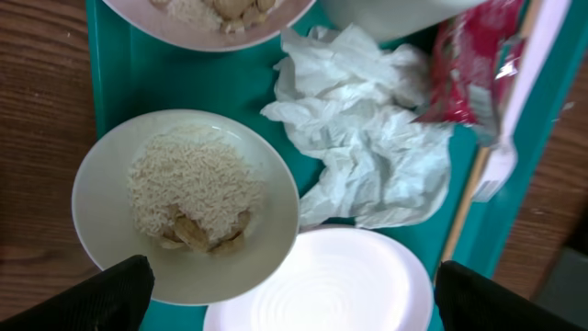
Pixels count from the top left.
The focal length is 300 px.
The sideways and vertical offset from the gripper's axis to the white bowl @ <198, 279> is 63 millimetres to the left and 82 millimetres down.
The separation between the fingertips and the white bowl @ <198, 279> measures 126 millimetres.
